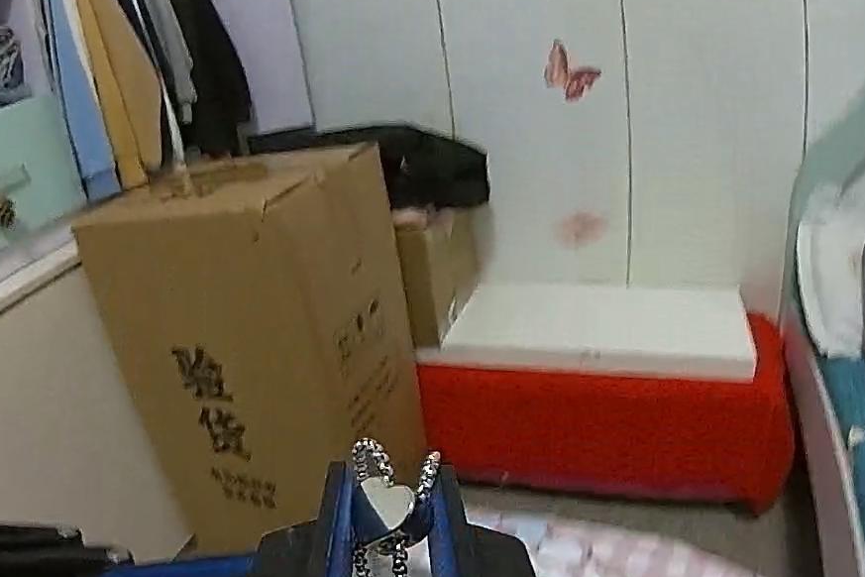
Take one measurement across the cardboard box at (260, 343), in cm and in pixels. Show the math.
Physical span ≈ 53.0 cm
Edges: (130, 391), (402, 293)
Apparent span = √((402 − 130)² + (391 − 293)²) = 289 px
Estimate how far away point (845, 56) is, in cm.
88.9
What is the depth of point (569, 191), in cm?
130.3
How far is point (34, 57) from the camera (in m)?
0.949
